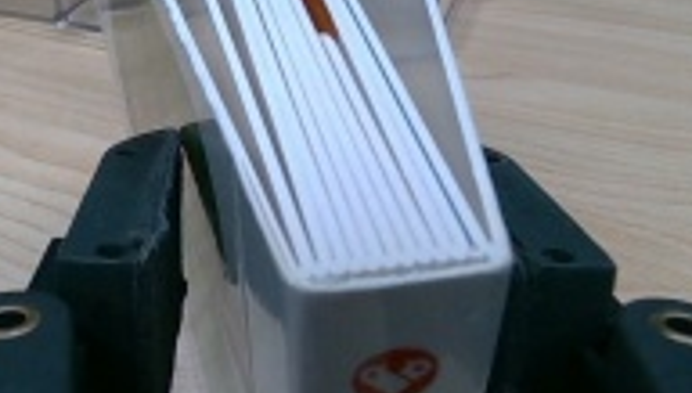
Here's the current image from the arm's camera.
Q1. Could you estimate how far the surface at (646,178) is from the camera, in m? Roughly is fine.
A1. Roughly 0.27 m.

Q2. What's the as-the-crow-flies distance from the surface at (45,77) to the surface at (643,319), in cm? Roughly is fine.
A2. Roughly 28 cm.

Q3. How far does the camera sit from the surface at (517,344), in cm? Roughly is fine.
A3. Roughly 8 cm.

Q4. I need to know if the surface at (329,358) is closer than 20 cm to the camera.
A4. Yes.

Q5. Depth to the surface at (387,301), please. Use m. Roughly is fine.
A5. Roughly 0.07 m.

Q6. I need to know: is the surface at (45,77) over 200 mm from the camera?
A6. Yes.

